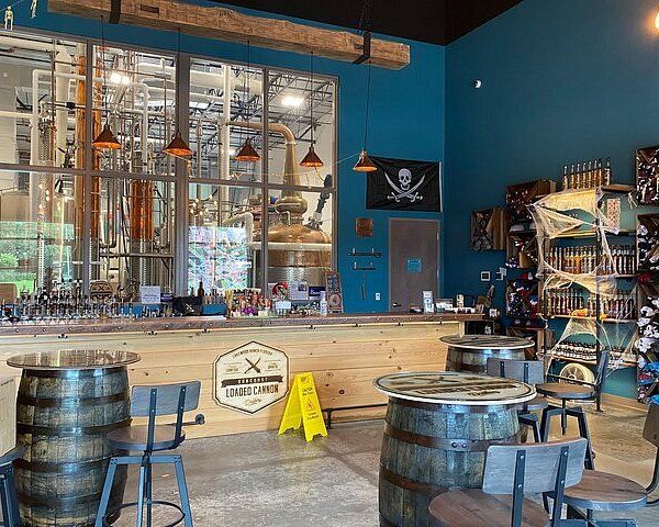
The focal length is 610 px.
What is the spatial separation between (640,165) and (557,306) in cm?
191

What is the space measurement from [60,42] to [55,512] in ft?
22.3

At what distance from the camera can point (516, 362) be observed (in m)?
3.64

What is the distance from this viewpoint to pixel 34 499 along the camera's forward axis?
3121 mm

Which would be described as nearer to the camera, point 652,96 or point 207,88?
point 652,96

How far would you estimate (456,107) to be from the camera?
395 inches

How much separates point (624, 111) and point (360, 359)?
4.31 metres

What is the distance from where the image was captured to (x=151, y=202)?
837 cm

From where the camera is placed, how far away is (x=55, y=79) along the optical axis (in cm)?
814

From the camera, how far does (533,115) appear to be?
842 cm

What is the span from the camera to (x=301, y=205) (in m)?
9.24

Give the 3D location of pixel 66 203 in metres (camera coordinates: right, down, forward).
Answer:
(-3.51, -0.80, 8.11)

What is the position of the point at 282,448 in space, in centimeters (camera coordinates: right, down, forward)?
(-37, 146, 480)

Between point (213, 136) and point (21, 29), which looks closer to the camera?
point (21, 29)

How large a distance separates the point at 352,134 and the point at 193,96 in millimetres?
2473

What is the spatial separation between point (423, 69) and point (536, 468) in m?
9.19

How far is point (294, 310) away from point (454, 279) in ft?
15.3

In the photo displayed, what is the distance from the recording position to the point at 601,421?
5984 mm

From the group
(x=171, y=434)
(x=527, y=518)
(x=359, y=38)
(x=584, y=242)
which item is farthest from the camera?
(x=584, y=242)

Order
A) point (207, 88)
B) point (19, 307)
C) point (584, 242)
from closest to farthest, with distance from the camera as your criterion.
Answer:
point (19, 307) < point (584, 242) < point (207, 88)

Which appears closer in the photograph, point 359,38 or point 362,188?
point 359,38

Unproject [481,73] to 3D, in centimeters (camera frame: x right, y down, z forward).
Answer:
(236, -296, 944)

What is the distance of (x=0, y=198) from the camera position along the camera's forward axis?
25.7 feet
